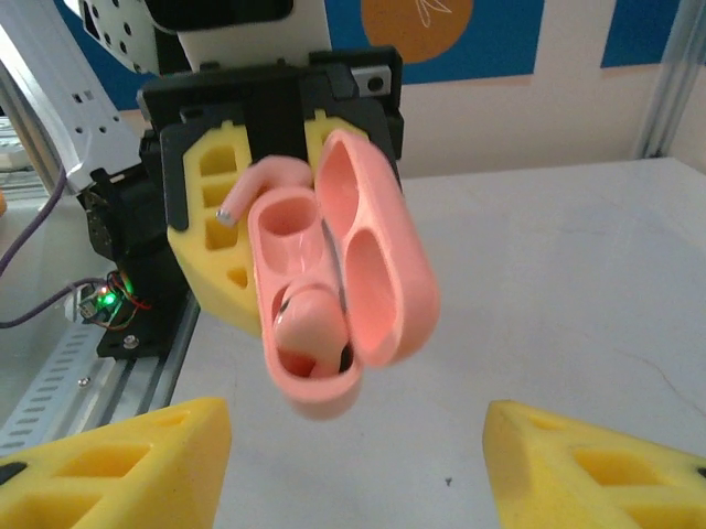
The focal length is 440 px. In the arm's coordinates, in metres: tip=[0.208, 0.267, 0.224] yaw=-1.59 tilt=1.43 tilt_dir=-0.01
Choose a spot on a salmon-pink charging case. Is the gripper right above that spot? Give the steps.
Salmon-pink charging case: pixel (373, 265)
Going straight down, the gripper lands at: (357, 419)
Gap right in the image ≈ 0.005 m
Gap up in the image ≈ 0.017 m
Image right, in the arm's axes = (cos(yaw), sin(yaw)) = (cos(-1.59), sin(-1.59)) = (-0.019, -1.000)
Image up, in the arm's axes = (-sin(yaw), cos(yaw)) = (1.000, -0.019)
Move = gap right · image right + gap up · image up = 0.005 · (-0.019, -1.000) + 0.017 · (1.000, -0.019) = (0.017, -0.005) m
Goal = tip + move = (0.208, 0.267) + (0.017, -0.005) = (0.225, 0.262) m
Length of the move = √(0.017² + (-0.005)²) = 0.018 m
Lined up (within 0.02 m)? 0.018 < 0.02, so yes
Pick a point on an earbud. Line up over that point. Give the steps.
Earbud: pixel (276, 171)
Going straight down, the gripper lands at: (357, 419)
Gap right in the image ≈ -0.021 m
Gap up in the image ≈ 0.058 m
Image right, in the arm's axes = (cos(yaw), sin(yaw)) = (cos(-1.59), sin(-1.59)) = (-0.019, -1.000)
Image up, in the arm's axes = (-sin(yaw), cos(yaw)) = (1.000, -0.019)
Move = gap right · image right + gap up · image up = -0.021 · (-0.019, -1.000) + 0.058 · (1.000, -0.019) = (0.058, 0.020) m
Goal = tip + move = (0.208, 0.267) + (0.058, 0.020) = (0.266, 0.287) m
Length of the move = √(0.058² + 0.020²) = 0.061 m
Lined up before the move (within 0.02 m)? 0.061 ≥ 0.02, so no
